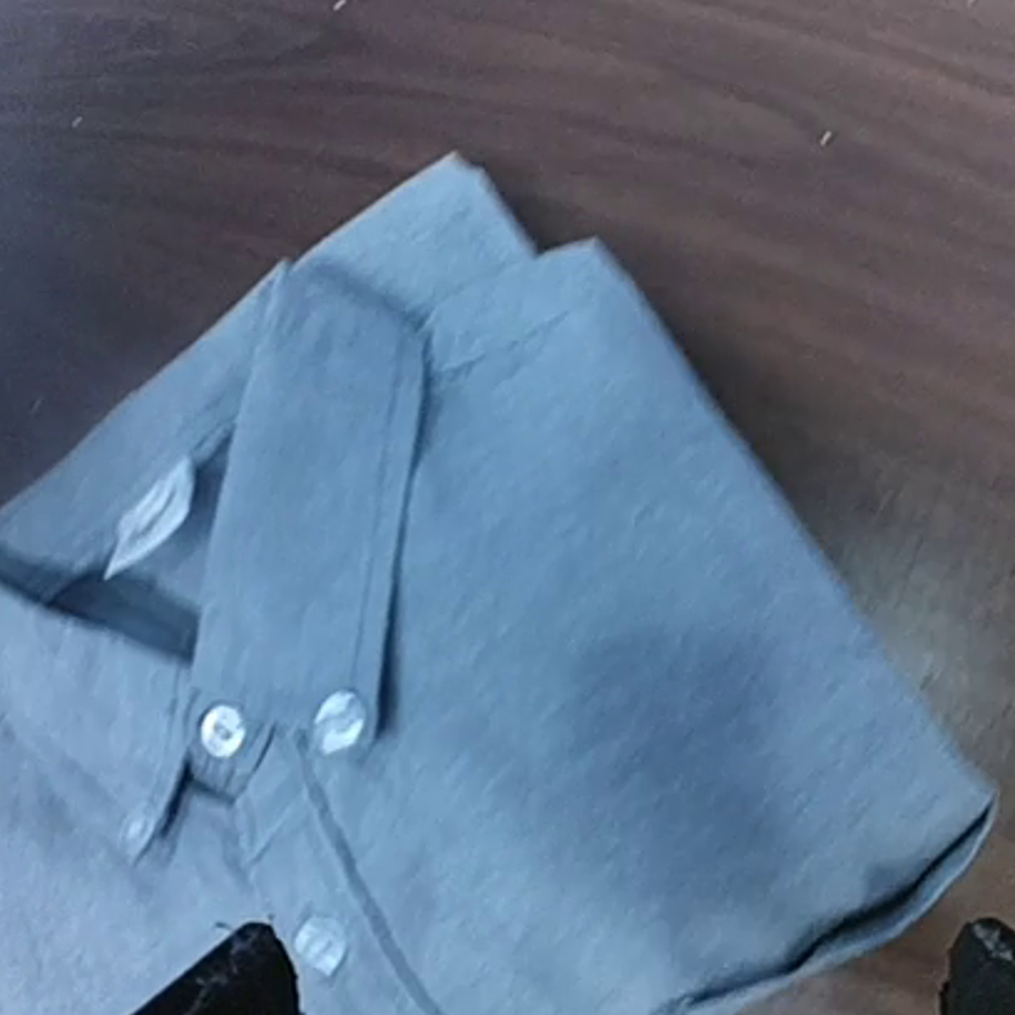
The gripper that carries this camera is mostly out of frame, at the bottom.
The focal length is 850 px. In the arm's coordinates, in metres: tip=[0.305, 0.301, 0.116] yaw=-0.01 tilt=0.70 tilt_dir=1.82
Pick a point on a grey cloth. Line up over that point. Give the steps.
Grey cloth: pixel (640, 789)
Spot straight below the gripper: (684, 905)
Offset right in the image ≈ -0.008 m
Offset up in the image ≈ 0.022 m
Image right, in the arm's axes = (cos(yaw), sin(yaw)) = (cos(-0.01), sin(-0.01)) = (1.000, -0.010)
Image up, in the arm's axes = (-sin(yaw), cos(yaw)) = (0.010, 1.000)
Move = offset right × image right + offset up × image up = -0.008 × (1.000, -0.010) + 0.022 × (0.010, 1.000) = (-0.008, 0.022) m
Goal = tip + move = (0.305, 0.301) + (-0.008, 0.022) = (0.297, 0.323) m
Distance to move = √((-0.008)² + 0.022²) = 0.023 m
Lined up already (within 0.02 m)? 0.023 ≥ 0.02, so no
